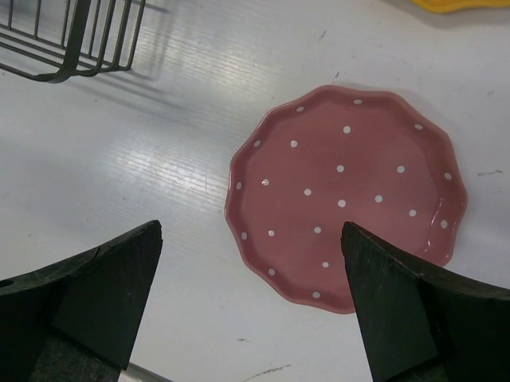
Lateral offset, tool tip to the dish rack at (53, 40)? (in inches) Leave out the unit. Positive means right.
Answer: -7.9
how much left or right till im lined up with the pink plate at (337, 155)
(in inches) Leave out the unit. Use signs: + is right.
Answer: 2.7
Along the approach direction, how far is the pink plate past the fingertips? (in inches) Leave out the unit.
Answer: 4.5
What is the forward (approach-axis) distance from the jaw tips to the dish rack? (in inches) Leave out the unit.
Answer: 8.8
